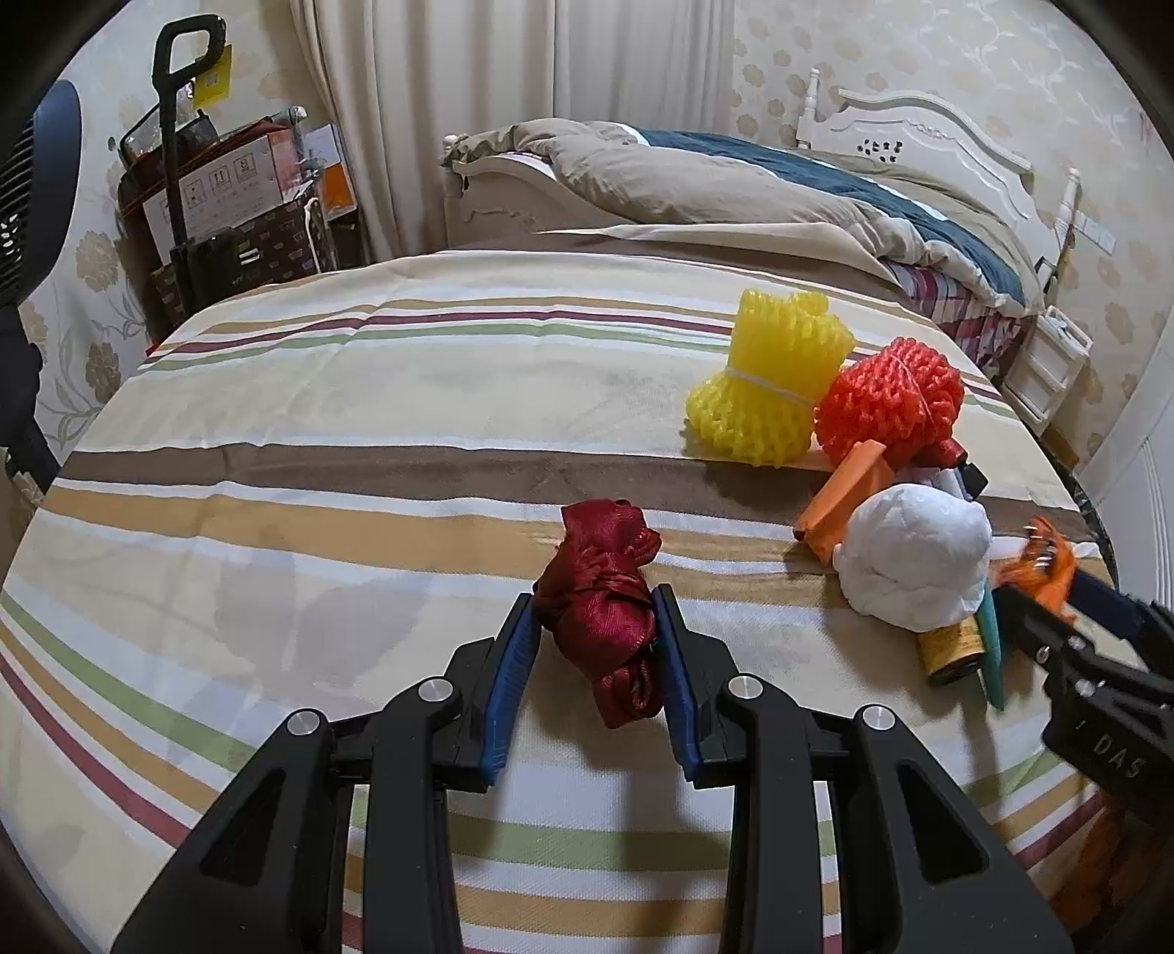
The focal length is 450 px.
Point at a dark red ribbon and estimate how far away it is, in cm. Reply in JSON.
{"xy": [593, 597], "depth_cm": 10.4}
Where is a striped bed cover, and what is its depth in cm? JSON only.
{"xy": [323, 488], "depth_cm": 16.5}
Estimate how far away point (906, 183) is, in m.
1.211
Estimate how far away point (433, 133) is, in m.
1.247
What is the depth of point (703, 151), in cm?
81.1
